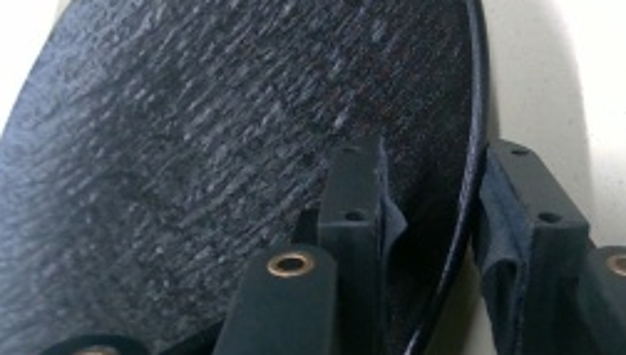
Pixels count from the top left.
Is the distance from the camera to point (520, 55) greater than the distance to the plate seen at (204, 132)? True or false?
False
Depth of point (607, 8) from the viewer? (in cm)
10.6 cm
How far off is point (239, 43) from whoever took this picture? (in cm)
17.2 cm
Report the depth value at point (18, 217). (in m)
0.208 m
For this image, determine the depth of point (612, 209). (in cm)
9.4 cm
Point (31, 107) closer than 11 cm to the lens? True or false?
False
